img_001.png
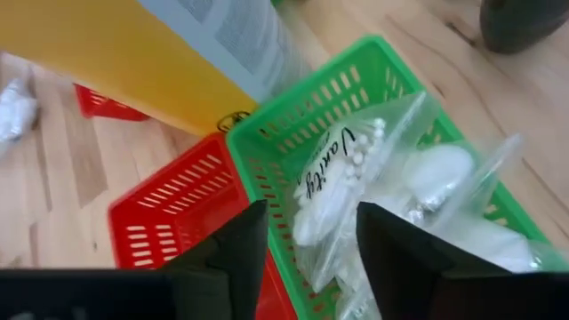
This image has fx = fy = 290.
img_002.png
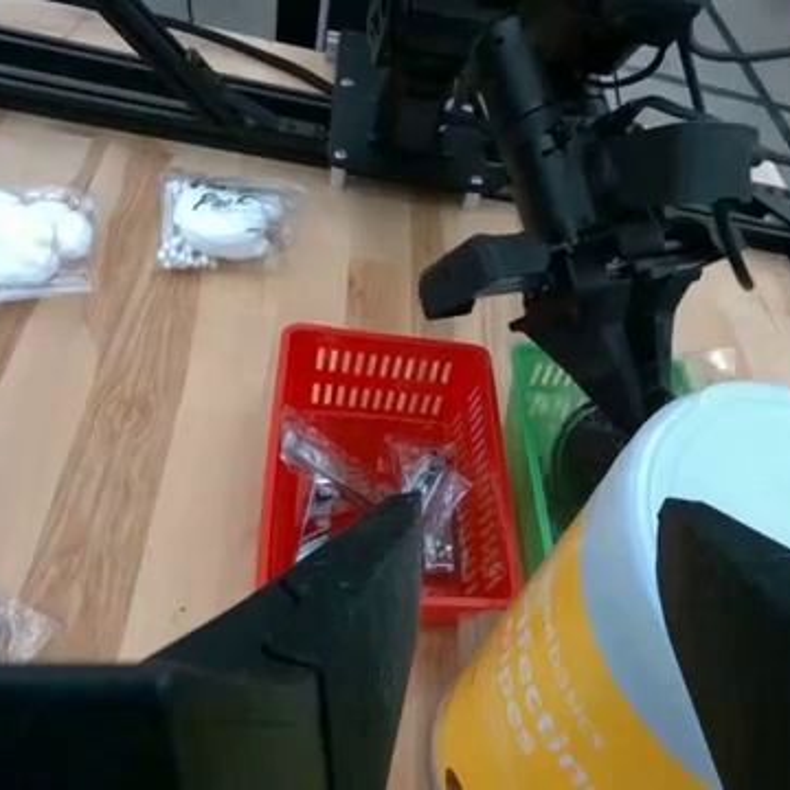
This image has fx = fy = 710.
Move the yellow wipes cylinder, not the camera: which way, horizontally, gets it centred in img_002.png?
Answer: left
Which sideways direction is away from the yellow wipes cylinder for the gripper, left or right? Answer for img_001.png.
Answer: right
